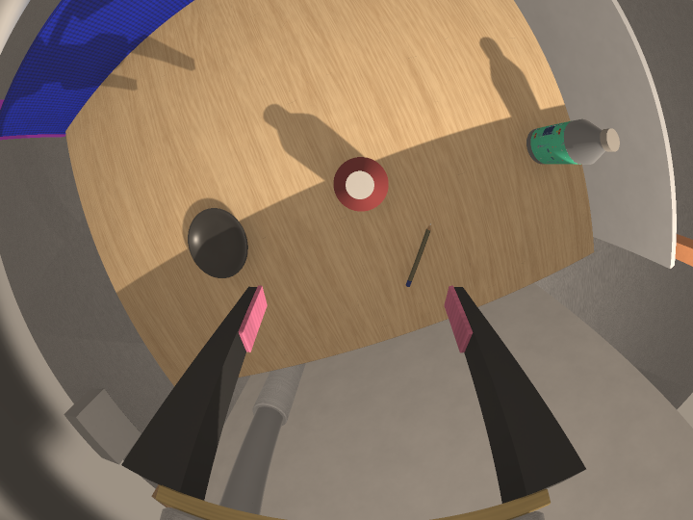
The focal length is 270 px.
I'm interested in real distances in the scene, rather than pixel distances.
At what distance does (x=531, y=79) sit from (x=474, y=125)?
0.552 feet

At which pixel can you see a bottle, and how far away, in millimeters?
[361,184], 277 millimeters

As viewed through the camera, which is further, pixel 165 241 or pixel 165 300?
pixel 165 300

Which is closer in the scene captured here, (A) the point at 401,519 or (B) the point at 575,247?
(A) the point at 401,519

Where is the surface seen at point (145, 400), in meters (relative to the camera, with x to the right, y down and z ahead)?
(-1.619, 1.130, 1.575)

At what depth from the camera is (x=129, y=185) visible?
44.7 cm

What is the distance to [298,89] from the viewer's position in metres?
0.381

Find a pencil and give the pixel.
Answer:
(419, 256)

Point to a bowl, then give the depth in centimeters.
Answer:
[218, 243], 46.5 centimeters

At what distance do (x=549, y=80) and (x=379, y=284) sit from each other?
513mm

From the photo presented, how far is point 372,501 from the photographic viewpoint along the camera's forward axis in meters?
0.370

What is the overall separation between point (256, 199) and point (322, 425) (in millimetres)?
571

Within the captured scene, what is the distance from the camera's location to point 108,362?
1.510 metres

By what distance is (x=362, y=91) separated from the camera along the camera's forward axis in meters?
0.376

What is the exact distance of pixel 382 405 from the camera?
61.6 centimetres

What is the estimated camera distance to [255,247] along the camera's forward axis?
466 millimetres

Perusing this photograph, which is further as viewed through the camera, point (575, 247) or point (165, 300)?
point (165, 300)

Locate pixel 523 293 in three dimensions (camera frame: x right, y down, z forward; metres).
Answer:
(0.590, 0.111, 0.776)

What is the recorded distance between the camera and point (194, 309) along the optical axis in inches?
20.44

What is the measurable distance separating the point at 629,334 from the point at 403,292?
203.4 centimetres
